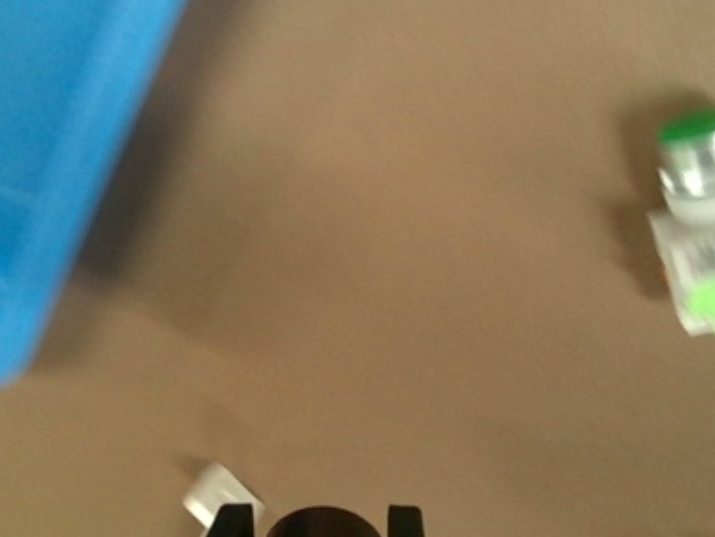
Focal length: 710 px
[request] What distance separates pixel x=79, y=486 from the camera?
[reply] About 12.1 in from the camera.
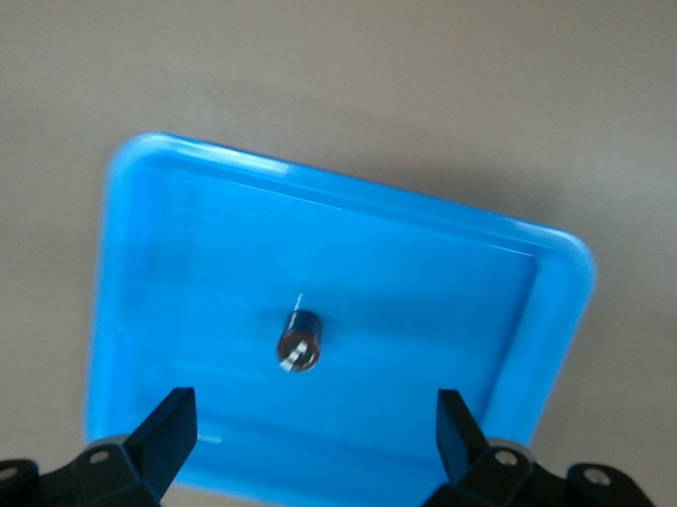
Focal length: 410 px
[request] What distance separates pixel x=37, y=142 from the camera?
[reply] About 11.3 in from the camera.
